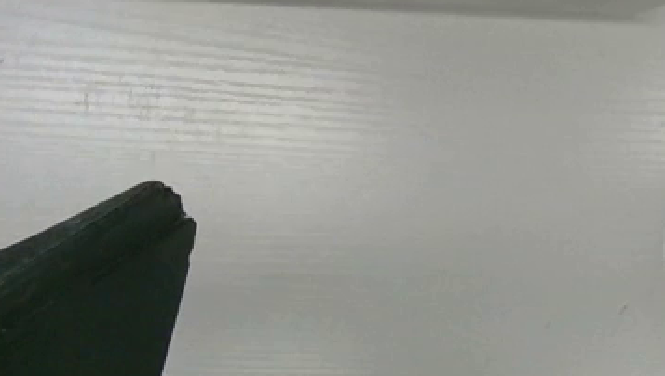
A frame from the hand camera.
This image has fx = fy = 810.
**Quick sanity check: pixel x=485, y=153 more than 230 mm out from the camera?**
yep

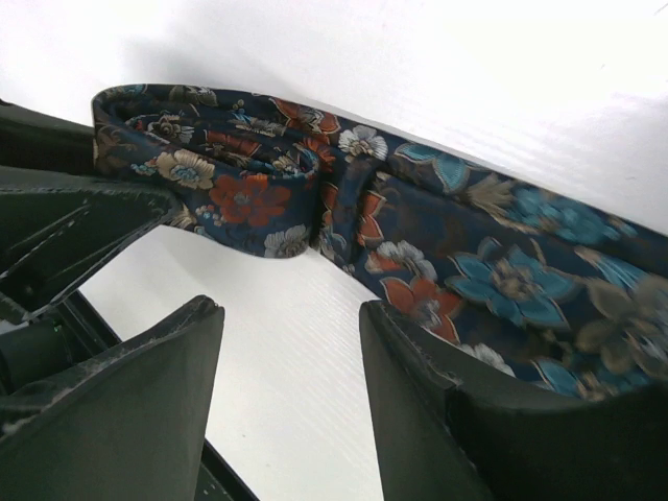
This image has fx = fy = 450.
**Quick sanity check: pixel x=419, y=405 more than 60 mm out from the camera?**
yep

